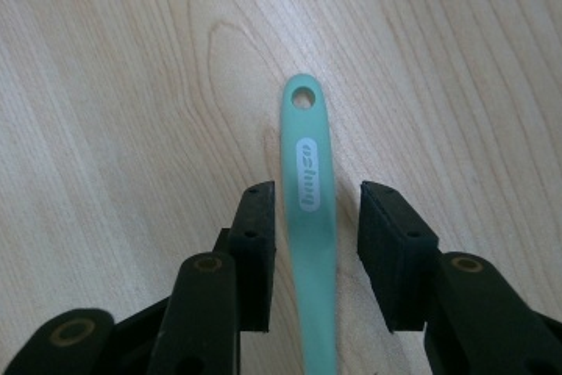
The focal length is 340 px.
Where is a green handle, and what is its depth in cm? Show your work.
Location: (309, 227)
Opposite edges: (287, 226), (337, 223)
Size in the image = √((337 - 287)² + (226 - 223)²) = 50 px
Physical size ≈ 1.8 cm
Depth = focal length · physical size / size in the image = 340 · 1.8 / 50 = 12.2 cm
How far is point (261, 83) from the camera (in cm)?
12.1
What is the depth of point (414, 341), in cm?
12.2
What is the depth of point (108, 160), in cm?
12.2
